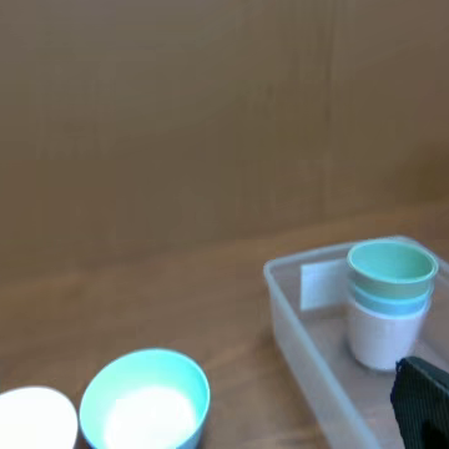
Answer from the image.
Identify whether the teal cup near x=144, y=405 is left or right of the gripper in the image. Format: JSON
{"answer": "left"}

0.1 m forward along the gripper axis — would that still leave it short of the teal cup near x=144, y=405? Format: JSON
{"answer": true}

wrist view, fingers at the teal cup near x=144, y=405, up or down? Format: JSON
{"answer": "down"}

